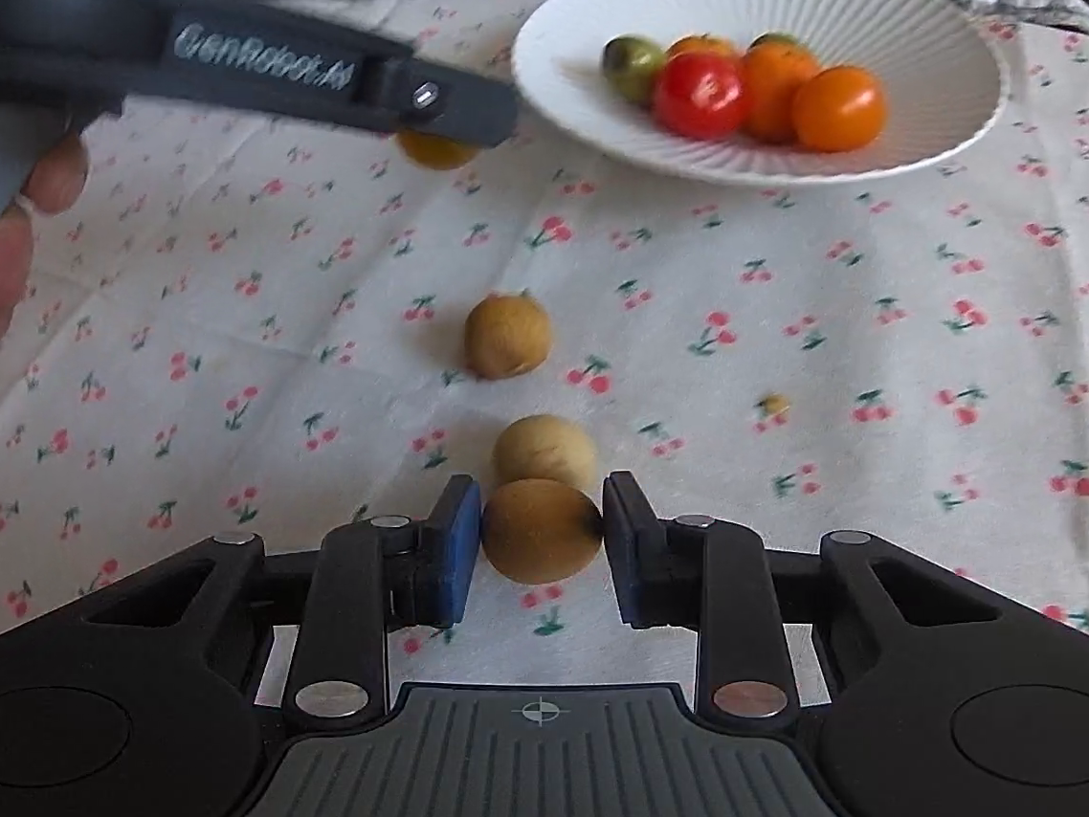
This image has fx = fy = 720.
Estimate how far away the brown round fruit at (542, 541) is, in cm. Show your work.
Physical size: about 2.0 cm
Edge pixels: (542, 479), (542, 585)
Size in pixels = 585 - 479 = 106 px
Depth = focal length * physical size / size in pixels = 720 * 2.0 / 106 = 13.6 cm
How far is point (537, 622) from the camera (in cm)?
16.8
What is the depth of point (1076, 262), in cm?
21.7
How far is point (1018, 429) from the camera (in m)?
0.18
